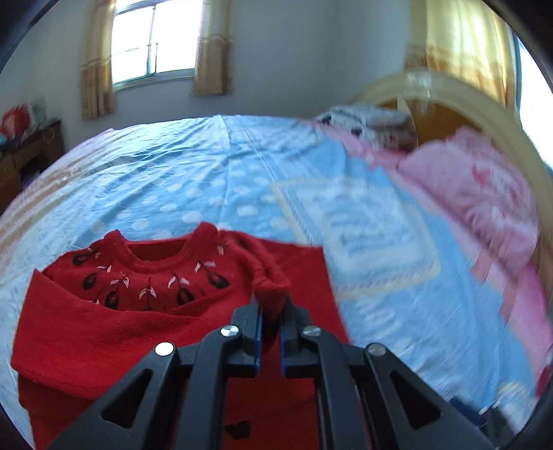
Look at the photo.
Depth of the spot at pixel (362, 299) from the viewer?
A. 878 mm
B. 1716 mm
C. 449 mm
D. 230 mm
D. 230 mm
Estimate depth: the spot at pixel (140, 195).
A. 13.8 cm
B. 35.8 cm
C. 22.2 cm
B. 35.8 cm
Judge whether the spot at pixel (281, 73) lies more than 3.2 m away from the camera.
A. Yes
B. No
B. No
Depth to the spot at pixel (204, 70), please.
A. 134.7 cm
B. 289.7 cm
A. 134.7 cm
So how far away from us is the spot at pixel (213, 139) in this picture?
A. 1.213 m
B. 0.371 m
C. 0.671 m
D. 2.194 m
C. 0.671 m
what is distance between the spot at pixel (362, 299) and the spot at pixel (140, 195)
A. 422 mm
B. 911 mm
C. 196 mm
A. 422 mm
